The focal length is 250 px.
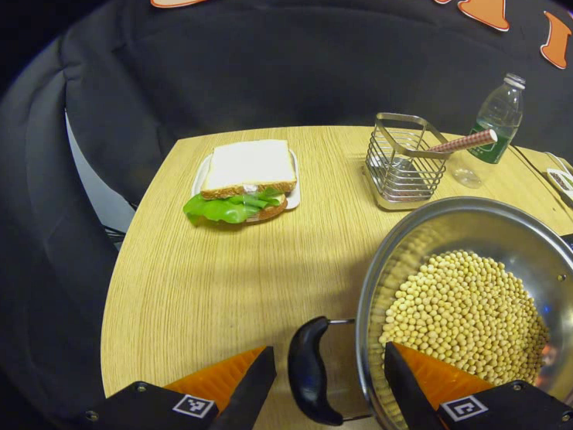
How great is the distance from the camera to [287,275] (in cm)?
22.3

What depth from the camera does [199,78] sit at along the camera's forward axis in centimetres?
40.3

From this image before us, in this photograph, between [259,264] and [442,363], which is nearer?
[442,363]

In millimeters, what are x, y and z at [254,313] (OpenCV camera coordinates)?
(-31, 97, 199)

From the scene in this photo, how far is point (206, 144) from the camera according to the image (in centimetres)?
41.9

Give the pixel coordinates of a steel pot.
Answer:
[560, 278]

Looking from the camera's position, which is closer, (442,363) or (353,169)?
(442,363)

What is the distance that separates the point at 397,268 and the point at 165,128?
0.562 meters

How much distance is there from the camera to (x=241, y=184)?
0.260 meters

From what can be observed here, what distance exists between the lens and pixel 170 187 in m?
0.338

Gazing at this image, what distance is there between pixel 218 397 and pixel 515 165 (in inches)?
24.37

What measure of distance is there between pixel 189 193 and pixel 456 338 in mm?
364

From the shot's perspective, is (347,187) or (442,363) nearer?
(442,363)

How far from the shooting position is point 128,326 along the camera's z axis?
0.629 feet

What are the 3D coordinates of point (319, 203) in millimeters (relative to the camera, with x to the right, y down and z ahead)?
(38, -15, 283)

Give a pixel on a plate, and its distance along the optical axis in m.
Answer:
[294, 198], 0.283 m

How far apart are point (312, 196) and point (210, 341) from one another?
21.0cm

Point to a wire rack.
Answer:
(401,162)

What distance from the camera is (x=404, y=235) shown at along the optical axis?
0.166m

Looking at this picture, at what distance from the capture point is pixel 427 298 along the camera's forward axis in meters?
0.183
